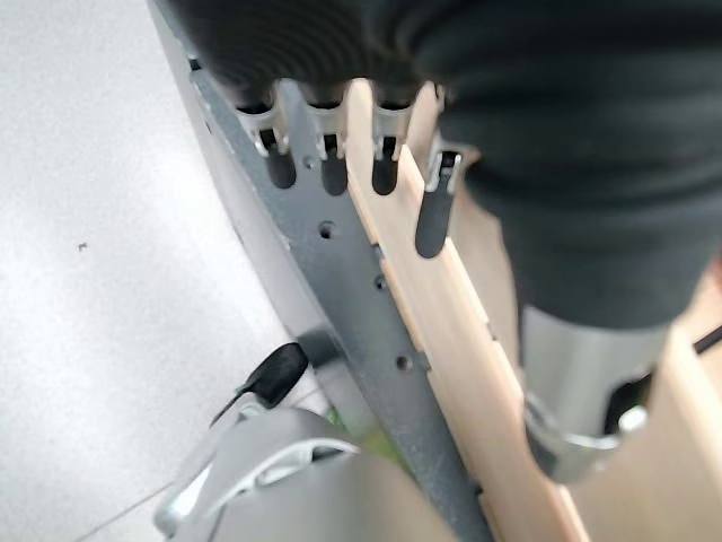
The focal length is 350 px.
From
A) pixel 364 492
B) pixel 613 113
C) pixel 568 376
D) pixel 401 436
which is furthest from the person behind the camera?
pixel 401 436

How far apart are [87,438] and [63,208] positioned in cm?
40.7

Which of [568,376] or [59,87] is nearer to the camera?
[568,376]

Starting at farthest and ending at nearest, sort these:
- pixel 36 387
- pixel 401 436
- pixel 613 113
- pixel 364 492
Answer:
pixel 36 387 → pixel 401 436 → pixel 364 492 → pixel 613 113

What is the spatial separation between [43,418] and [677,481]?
2.636ft

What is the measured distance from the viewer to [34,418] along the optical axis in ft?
1.88

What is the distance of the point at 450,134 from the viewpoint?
6.2 cm

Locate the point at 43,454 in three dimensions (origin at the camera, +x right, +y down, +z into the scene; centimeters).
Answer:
(-52.8, 26.6, 56.8)

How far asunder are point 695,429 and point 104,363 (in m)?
0.75

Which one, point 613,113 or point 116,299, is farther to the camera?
point 116,299

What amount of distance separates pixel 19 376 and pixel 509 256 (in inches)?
31.66

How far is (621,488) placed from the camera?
0.585 feet

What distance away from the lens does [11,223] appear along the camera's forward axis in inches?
24.18

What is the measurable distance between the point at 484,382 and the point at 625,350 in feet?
0.36

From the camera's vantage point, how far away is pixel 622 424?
80 millimetres

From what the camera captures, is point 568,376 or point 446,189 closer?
point 568,376

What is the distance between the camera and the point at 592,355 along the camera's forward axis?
0.07 m

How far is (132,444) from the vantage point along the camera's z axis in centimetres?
59.4

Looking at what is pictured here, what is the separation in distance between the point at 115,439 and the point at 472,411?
651 millimetres

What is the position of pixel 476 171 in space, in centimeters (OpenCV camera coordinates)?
(1.9, -2.1, 6.3)

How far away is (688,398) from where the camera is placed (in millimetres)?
145

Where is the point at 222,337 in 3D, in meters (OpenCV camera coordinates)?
(-0.268, 0.085, 0.650)

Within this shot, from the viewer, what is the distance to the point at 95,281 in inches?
24.58
